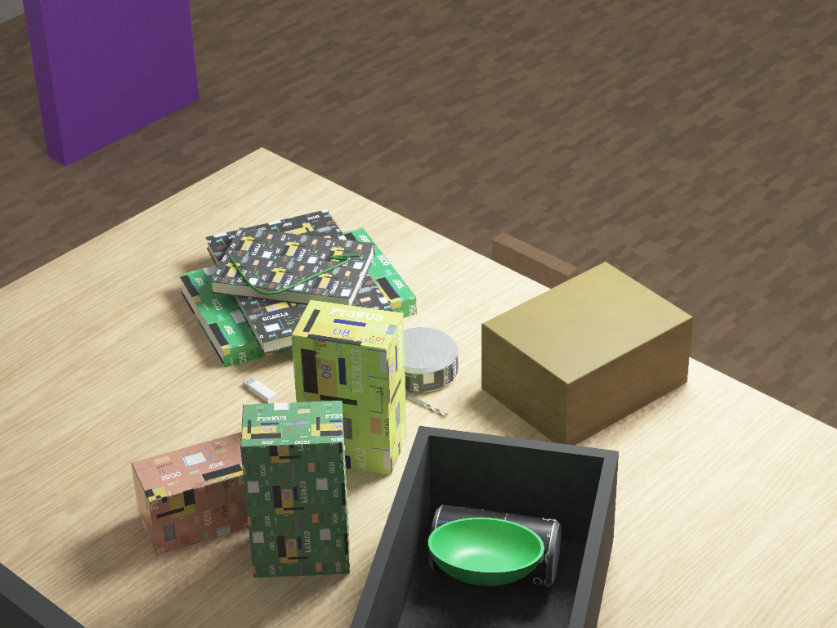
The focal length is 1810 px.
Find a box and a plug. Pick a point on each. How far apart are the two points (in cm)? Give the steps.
Box: at (355, 376), depth ~ 185.8 cm
Plug: at (260, 390), depth ~ 203.6 cm
Gap across the image ~ 11.6 cm
Depth gap = 203.6 - 185.8 = 17.8 cm
Straight-line distance = sqrt(gap across the image**2 + depth gap**2) = sqrt(11.6**2 + 17.8**2) = 21.2 cm
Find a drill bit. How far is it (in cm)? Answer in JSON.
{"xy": [426, 405], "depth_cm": 201.6}
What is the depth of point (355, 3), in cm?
473.2
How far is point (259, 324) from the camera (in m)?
2.08
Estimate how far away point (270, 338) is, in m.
2.06
